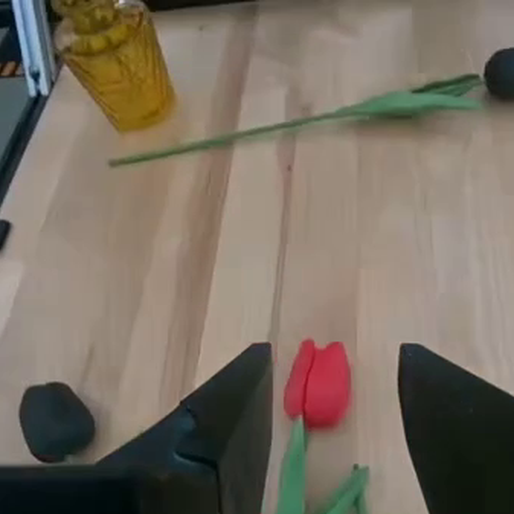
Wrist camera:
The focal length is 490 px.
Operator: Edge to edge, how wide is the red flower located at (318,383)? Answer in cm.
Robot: Around 3.1 cm across.
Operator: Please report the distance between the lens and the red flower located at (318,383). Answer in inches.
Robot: I'd estimate 9.8 in.
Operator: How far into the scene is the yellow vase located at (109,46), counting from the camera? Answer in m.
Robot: Maybe 0.346 m.
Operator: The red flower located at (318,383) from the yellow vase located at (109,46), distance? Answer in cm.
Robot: They're about 27.7 cm apart.
